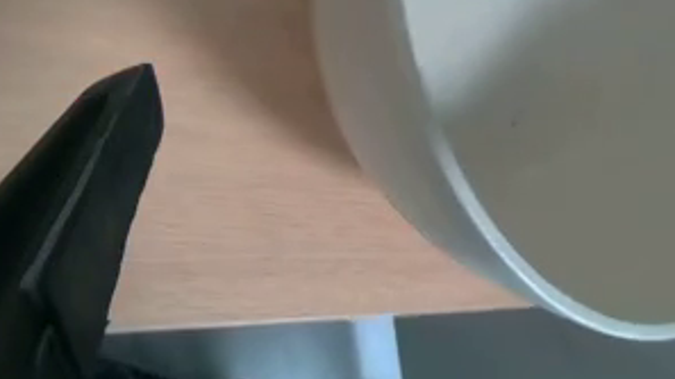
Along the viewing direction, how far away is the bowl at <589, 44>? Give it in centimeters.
Approximately 21 centimeters.
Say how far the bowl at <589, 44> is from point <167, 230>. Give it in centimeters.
Approximately 13 centimeters.
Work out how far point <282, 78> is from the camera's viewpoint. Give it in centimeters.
Approximately 18 centimeters.
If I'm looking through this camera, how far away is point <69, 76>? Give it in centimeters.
Approximately 15 centimeters.
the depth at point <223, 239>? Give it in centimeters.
Approximately 17 centimeters.
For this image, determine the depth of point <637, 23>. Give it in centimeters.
Approximately 20 centimeters.
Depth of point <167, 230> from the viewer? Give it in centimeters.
Approximately 17 centimeters.
